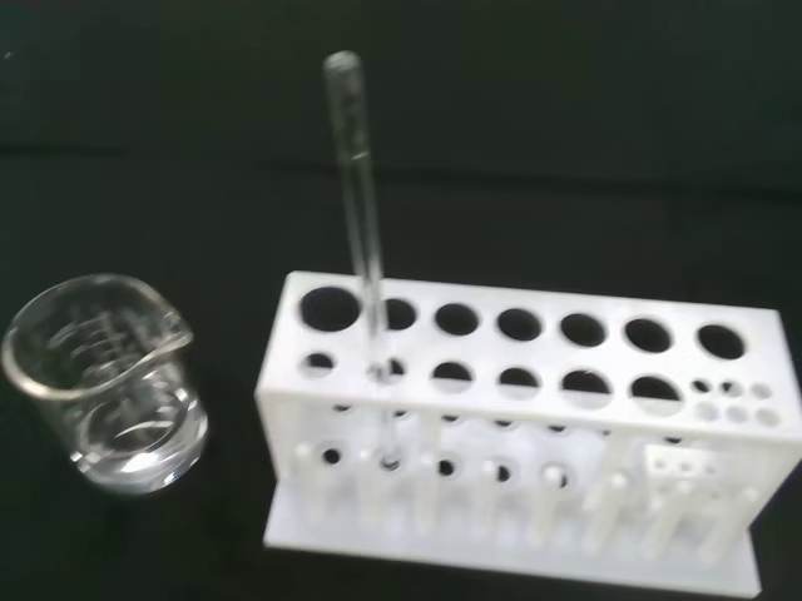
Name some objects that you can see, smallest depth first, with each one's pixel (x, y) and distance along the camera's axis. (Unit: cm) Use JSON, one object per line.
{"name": "glass stirring rod", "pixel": [342, 70], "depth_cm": 19.7}
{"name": "white test tube rack", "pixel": [620, 441], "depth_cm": 32.2}
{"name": "clear glass beaker", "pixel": [97, 356], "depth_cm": 38.5}

